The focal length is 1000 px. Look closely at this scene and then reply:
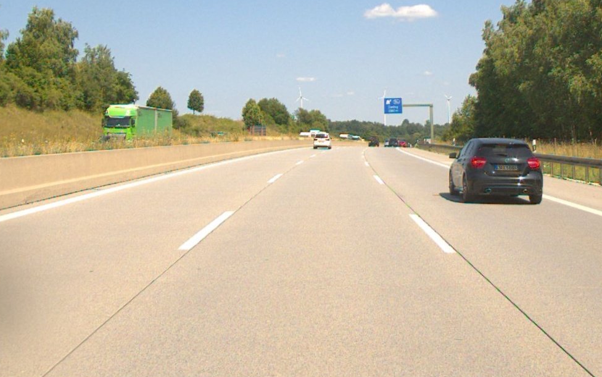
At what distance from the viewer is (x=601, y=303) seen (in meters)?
9.14

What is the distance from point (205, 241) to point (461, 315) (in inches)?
241

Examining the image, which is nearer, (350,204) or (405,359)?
(405,359)

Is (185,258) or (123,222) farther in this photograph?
(123,222)

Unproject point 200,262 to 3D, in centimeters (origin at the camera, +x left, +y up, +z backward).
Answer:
(117, -82, -1168)

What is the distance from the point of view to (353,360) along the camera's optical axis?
6.83 m

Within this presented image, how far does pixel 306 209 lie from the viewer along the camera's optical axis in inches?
777

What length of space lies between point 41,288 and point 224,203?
1153 centimetres

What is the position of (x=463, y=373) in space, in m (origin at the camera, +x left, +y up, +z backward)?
(-1.05, -1.13, -6.47)

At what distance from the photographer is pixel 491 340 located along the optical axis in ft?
24.4

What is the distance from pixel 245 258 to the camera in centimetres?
1213

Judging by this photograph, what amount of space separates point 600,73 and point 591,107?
6.30 m

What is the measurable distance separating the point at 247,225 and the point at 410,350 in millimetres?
9336

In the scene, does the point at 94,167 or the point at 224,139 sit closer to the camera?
the point at 94,167

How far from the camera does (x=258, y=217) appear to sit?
17737 mm

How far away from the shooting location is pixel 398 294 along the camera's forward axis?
968cm

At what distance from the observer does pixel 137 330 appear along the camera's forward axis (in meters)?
7.79

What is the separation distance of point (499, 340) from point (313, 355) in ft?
4.79

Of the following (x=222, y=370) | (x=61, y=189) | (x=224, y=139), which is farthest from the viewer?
(x=224, y=139)

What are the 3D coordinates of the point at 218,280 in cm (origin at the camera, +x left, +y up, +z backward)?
(84, -89, -1034)

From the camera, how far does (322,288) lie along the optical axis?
991 centimetres

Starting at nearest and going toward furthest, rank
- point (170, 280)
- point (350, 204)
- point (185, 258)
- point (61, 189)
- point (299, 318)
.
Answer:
point (299, 318) < point (170, 280) < point (185, 258) < point (350, 204) < point (61, 189)

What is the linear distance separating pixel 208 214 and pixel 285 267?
705 centimetres
